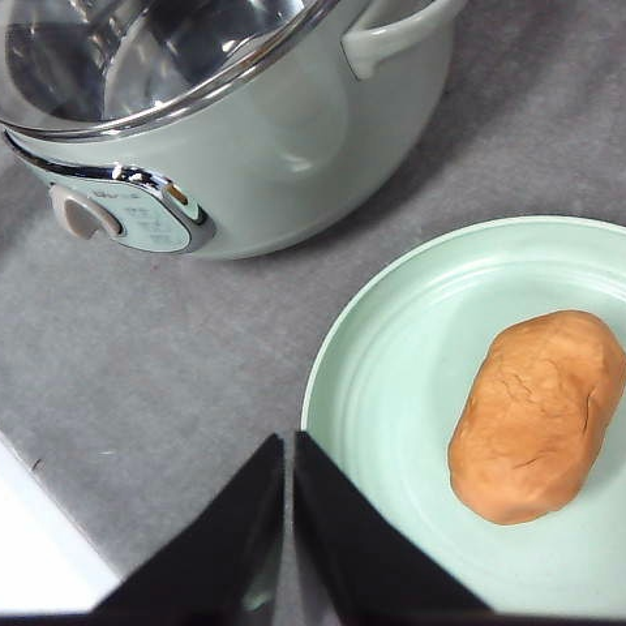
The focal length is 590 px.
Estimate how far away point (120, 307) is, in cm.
38.4
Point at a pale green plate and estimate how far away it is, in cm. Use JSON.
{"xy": [406, 367], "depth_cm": 29.6}
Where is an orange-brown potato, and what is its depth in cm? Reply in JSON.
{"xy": [537, 415], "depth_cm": 21.7}
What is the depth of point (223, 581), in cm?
7.2
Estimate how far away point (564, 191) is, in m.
0.305
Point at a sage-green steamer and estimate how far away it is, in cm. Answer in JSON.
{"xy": [251, 170], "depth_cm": 26.5}
